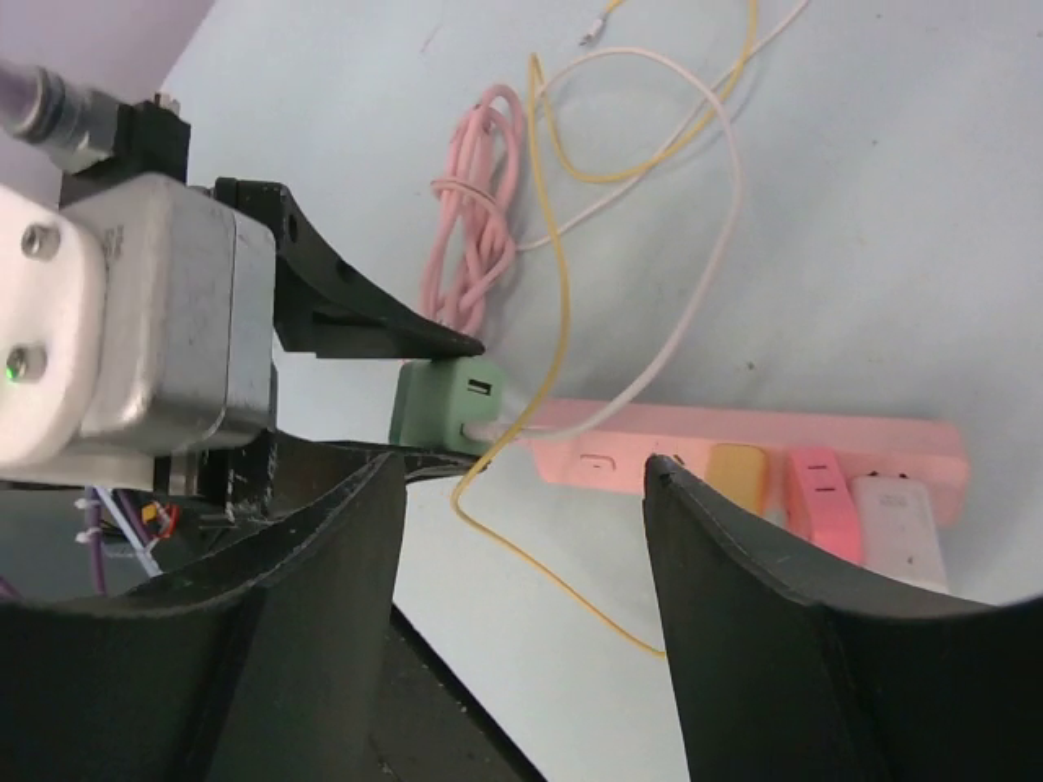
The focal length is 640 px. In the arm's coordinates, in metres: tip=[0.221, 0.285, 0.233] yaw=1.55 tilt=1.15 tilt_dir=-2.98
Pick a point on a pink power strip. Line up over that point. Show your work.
Pink power strip: at (607, 456)
Going straight down, the gripper lands at: (673, 503)
Offset right in the picture ≈ -0.027 m
Offset up in the picture ≈ 0.023 m
Picture right, in the arm's axes = (cos(yaw), sin(yaw)) = (cos(1.55), sin(1.55)) = (0.021, 1.000)
Picture up, in the arm's axes = (-sin(yaw), cos(yaw)) = (-1.000, 0.021)
Move = offset right * picture right + offset up * picture up = -0.027 * (0.021, 1.000) + 0.023 * (-1.000, 0.021) = (-0.024, -0.027) m
Goal = tip + move = (0.221, 0.285) + (-0.024, -0.027) = (0.197, 0.258) m
Length of the move = sqrt((-0.024)^2 + (-0.027)^2) = 0.036 m
Lined up already (within 0.02 m)? 0.036 >= 0.02, so no
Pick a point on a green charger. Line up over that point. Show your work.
Green charger: at (444, 395)
Going straight down, the gripper lands at: (673, 503)
Offset right in the picture ≈ -0.064 m
Offset up in the picture ≈ 0.038 m
Picture right, in the arm's axes = (cos(yaw), sin(yaw)) = (cos(1.55), sin(1.55)) = (0.021, 1.000)
Picture up, in the arm's axes = (-sin(yaw), cos(yaw)) = (-1.000, 0.021)
Move = offset right * picture right + offset up * picture up = -0.064 * (0.021, 1.000) + 0.038 * (-1.000, 0.021) = (-0.039, -0.063) m
Goal = tip + move = (0.221, 0.285) + (-0.039, -0.063) = (0.182, 0.222) m
Length of the move = sqrt((-0.039)^2 + (-0.063)^2) = 0.074 m
Lined up already (within 0.02 m)? 0.074 >= 0.02, so no
